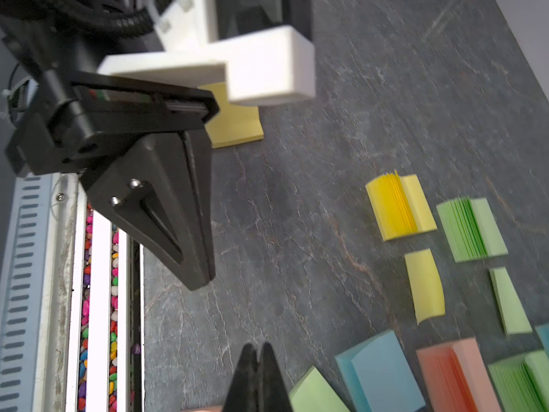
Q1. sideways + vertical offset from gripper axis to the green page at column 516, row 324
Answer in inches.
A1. right 13.4 inches, then down 7.7 inches

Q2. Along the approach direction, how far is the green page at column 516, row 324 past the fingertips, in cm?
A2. ~19.2 centimeters

